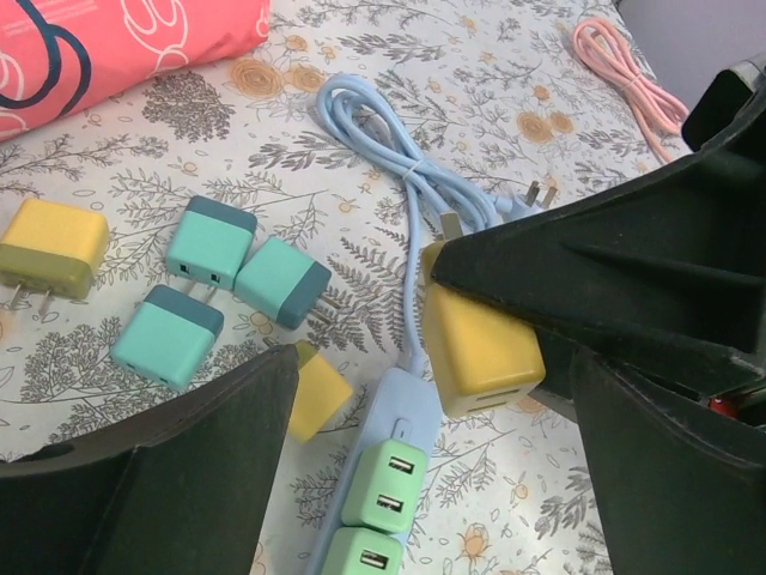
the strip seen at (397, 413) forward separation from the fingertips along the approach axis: 6.0 centimetres
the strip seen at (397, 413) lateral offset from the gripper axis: Left: 2.5 centimetres
